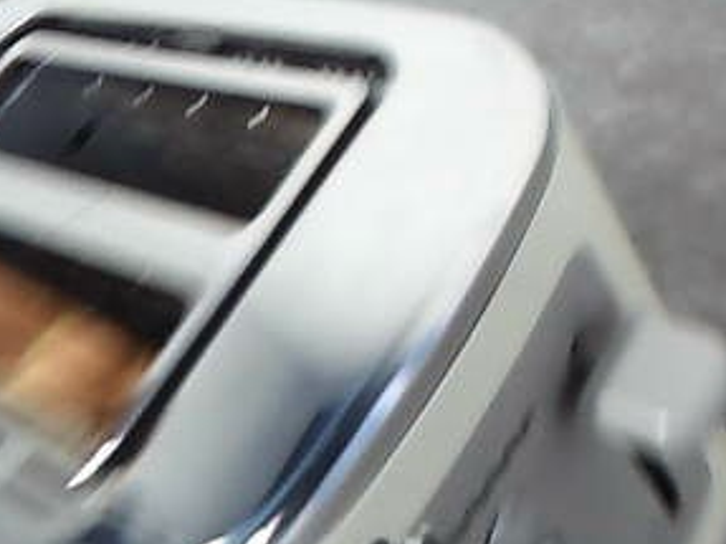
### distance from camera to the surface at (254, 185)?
~0.254 m

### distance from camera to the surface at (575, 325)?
~0.236 m

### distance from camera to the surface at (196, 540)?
~0.205 m

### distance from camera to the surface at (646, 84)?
~0.478 m

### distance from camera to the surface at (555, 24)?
~0.532 m

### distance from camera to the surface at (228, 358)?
~0.224 m

